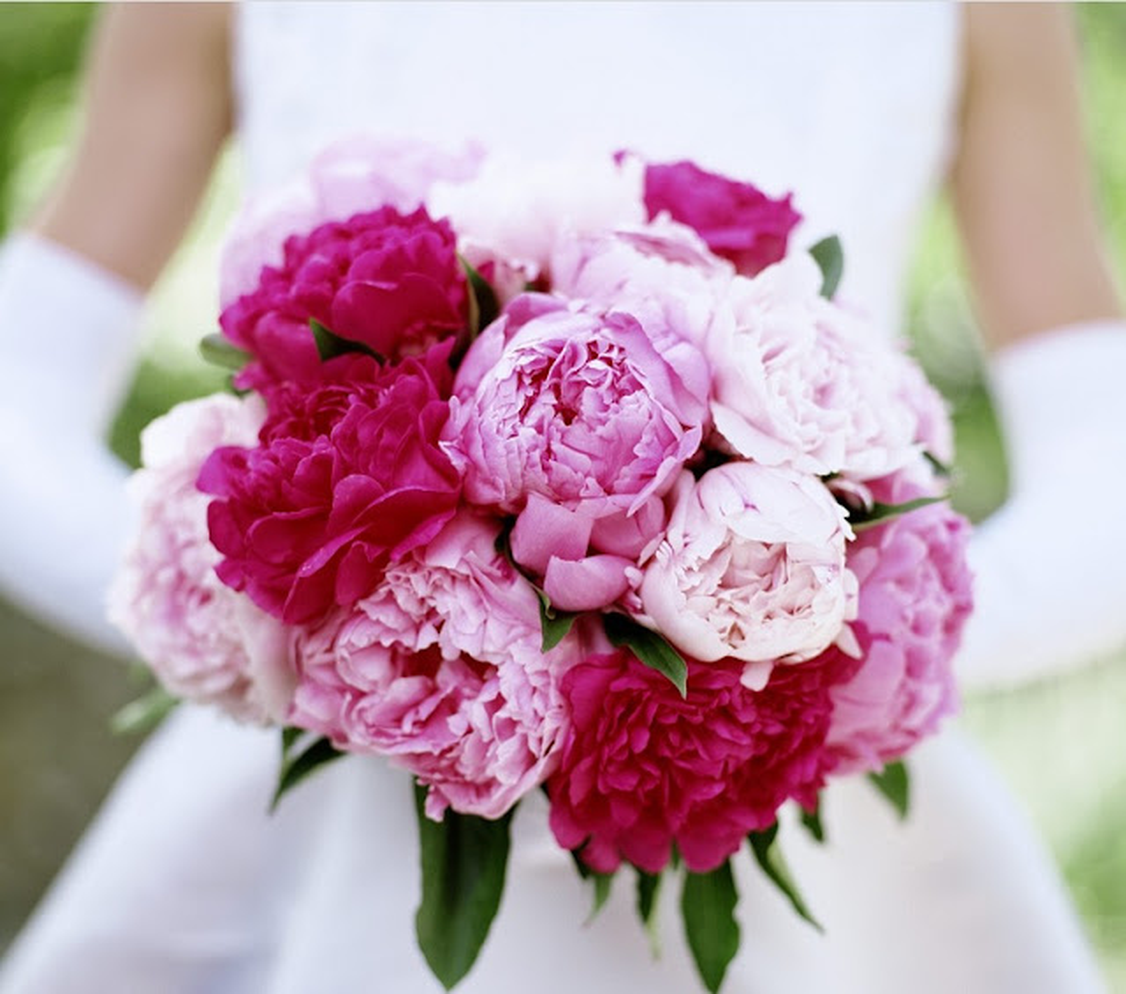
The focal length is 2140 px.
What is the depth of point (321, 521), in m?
0.669
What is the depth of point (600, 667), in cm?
67.0
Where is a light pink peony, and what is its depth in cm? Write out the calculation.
Pixel: (187, 581)
Opposite edges: (173, 409), (222, 708)
Size in the image = sqrt((222 - 173)^2 + (708 - 409)^2) = 303 px
Actual size ≈ 10.4 cm
Depth = focal length * actual size / size in the image = 2140 * 10.4 / 303 = 73.5 cm
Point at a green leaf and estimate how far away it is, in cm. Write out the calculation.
Pixel: (458, 887)
Opposite edges: (449, 989), (465, 815)
Size in the image = sqrt((465 - 449)^2 + (989 - 815)^2) = 175 px
Actual size ≈ 5.8 cm
Depth = focal length * actual size / size in the image = 2140 * 5.8 / 175 = 70.9 cm
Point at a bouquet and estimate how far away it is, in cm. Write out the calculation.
Pixel: (556, 519)
Opposite edges: (204, 343), (950, 709)
Size in the image = sqrt((950 - 204)^2 + (709 - 343)^2) = 831 px
Actual size ≈ 26.5 cm
Depth = focal length * actual size / size in the image = 2140 * 26.5 / 831 = 68.2 cm
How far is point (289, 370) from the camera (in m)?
0.713
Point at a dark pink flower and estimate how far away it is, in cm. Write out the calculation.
Pixel: (685, 759)
Opposite edges: (551, 797), (829, 716)
Size in the image = sqrt((829 - 551)^2 + (797 - 716)^2) = 290 px
Actual size ≈ 9.1 cm
Depth = focal length * actual size / size in the image = 2140 * 9.1 / 290 = 67.2 cm
